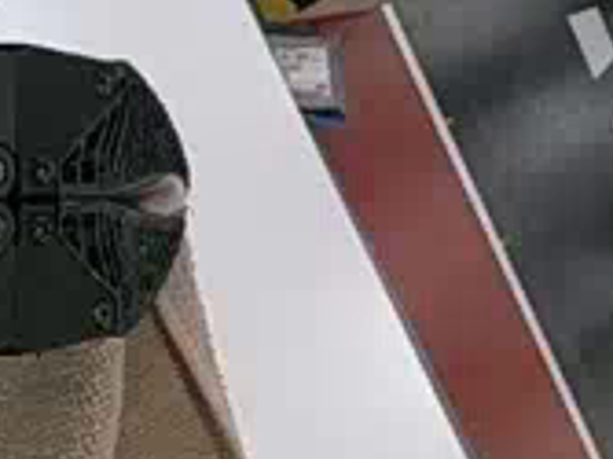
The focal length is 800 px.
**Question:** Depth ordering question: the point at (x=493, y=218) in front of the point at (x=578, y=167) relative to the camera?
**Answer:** Yes.

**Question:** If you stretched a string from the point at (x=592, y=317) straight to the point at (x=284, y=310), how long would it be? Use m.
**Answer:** 3.72 m.

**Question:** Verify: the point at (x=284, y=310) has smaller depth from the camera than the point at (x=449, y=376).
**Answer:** Yes.

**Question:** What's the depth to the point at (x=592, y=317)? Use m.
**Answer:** 3.79 m.

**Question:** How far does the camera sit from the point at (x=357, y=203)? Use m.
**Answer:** 2.26 m.

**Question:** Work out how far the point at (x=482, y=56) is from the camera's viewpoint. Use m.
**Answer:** 3.80 m.

